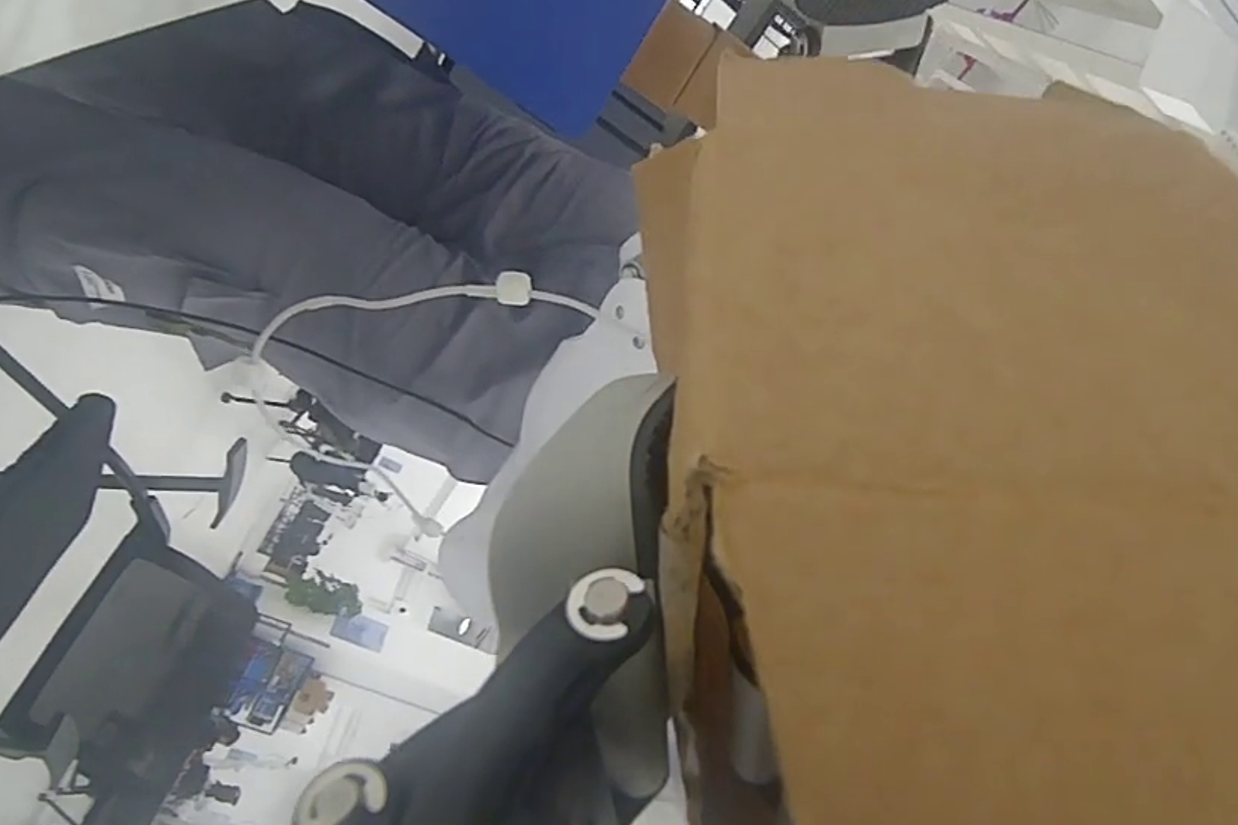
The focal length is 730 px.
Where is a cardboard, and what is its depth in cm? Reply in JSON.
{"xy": [676, 66], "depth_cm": 65.4}
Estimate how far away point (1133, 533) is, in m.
0.072
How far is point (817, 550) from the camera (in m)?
0.070
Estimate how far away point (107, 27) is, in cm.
26.6
